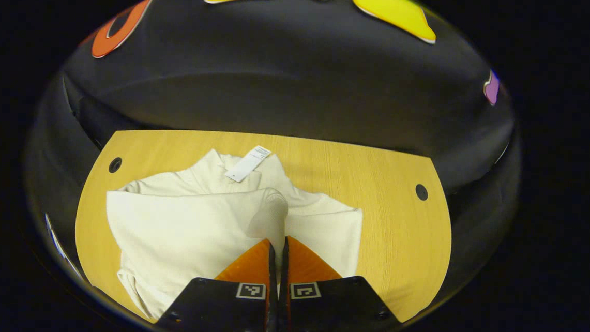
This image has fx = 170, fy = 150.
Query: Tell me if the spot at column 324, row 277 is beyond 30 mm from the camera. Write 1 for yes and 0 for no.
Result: 1
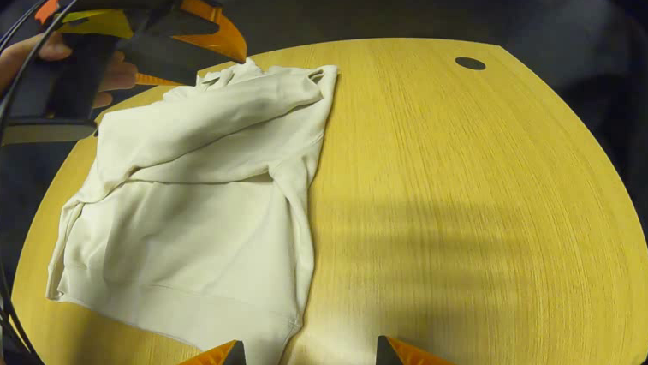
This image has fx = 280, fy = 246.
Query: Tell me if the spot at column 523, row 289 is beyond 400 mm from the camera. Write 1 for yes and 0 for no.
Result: 0
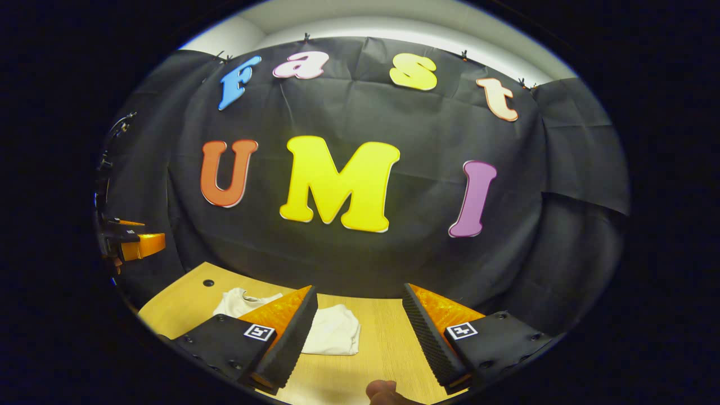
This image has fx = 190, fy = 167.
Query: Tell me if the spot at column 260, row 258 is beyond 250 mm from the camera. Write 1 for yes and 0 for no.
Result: 1
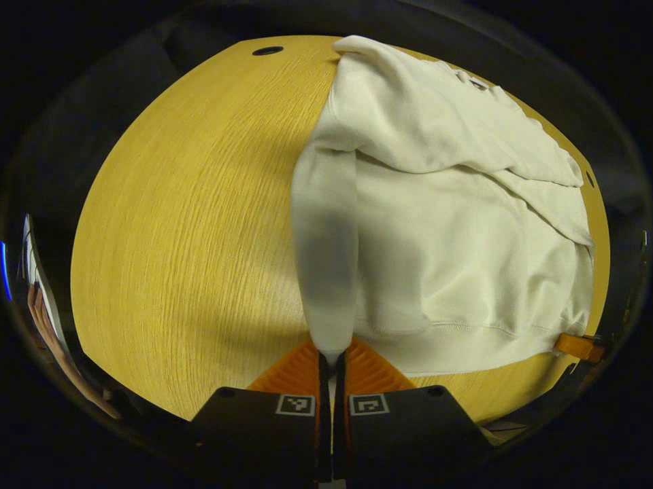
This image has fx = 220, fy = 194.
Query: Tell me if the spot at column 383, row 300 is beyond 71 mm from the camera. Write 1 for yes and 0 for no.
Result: 1
